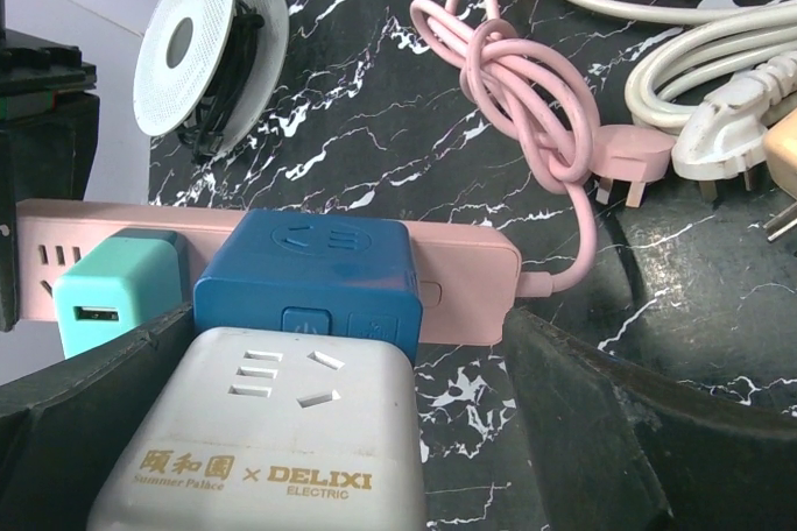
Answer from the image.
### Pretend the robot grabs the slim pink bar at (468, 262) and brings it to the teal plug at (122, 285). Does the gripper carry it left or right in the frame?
left

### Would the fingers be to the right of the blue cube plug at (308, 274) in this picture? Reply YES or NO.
YES

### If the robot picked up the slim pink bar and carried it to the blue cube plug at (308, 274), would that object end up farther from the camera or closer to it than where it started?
closer

